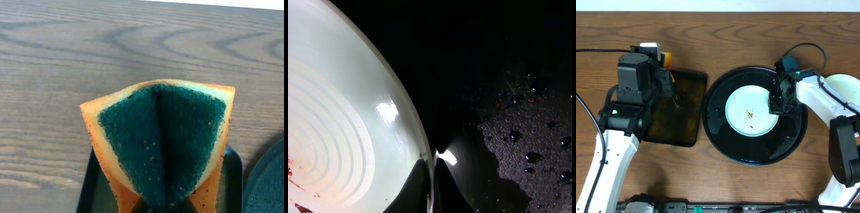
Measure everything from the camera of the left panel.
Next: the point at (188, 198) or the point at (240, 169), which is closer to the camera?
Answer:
Closer: the point at (188, 198)
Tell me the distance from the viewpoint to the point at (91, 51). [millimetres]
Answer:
Estimated at 417mm.
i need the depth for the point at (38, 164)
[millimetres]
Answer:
Roughly 332mm.
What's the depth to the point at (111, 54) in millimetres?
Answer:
I'd estimate 415mm.
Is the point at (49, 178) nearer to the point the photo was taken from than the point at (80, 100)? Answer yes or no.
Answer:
Yes
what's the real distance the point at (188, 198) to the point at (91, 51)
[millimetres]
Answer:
Roughly 370mm in a straight line.
